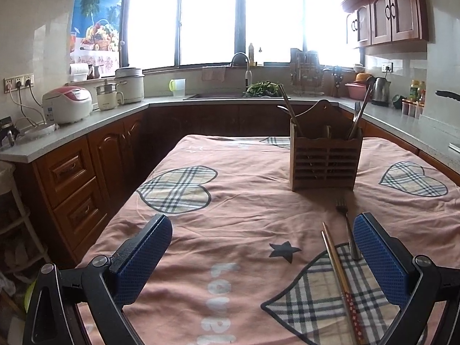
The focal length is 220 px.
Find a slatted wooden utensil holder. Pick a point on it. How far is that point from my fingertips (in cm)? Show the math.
Where the fingertips would meet: at (260, 208), depth ≈ 13.1 cm
Slatted wooden utensil holder: at (326, 159), depth ≈ 43.6 cm
Ahead = object depth - fingertip depth = 43.6 - 13.1 = 30.5 cm
Right of the fingertips ≈ 13.3 cm
Down from the fingertips ≈ -1.7 cm
Total distance = sqrt(ahead^2 + right^2 + down^2) = sqrt(30.5^2 + 13.3^2 + (-1.7)^2) = 33.3 cm
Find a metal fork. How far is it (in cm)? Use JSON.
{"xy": [347, 227], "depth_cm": 33.4}
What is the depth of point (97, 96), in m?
1.255
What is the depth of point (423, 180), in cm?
45.6
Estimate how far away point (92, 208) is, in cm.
88.1
